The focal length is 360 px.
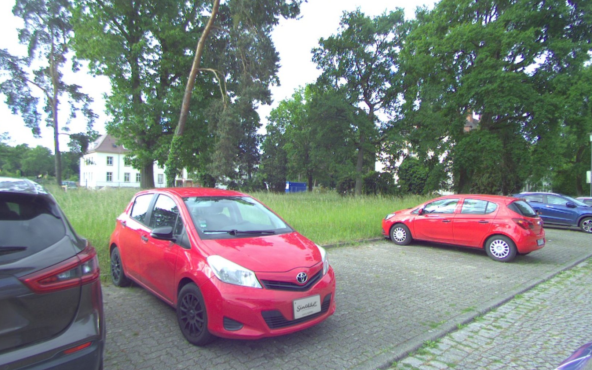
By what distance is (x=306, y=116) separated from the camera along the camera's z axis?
31.0 metres

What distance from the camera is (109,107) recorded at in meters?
28.8

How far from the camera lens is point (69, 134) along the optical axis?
1465 inches

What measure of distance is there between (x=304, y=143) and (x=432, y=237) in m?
47.5

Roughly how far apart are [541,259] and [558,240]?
449cm

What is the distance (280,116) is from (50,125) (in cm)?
2972

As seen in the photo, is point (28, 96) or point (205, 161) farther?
point (28, 96)

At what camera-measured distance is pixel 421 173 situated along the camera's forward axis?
188 ft

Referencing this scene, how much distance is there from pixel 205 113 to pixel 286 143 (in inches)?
1254

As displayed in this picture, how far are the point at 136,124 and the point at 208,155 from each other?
6348 mm

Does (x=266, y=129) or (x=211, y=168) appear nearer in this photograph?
(x=211, y=168)

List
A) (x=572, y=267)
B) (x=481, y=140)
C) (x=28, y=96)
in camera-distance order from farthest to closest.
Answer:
(x=28, y=96), (x=481, y=140), (x=572, y=267)

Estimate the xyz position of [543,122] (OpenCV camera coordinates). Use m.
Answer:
(22.44, -5.48, 34.68)

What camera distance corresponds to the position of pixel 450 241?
9.56 meters

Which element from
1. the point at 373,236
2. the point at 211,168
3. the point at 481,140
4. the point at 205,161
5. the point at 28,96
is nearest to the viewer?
the point at 373,236

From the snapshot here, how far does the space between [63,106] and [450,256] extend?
140 feet

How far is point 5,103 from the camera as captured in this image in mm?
36195

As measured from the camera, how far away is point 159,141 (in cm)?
3235

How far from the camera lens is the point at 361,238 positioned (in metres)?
10.4

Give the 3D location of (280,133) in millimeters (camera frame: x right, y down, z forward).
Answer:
(-2552, -7605, 56201)

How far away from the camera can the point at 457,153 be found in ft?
121

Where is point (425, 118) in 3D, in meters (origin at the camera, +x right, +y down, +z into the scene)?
(10.51, -5.23, 30.52)

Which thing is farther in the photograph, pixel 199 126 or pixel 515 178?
pixel 515 178
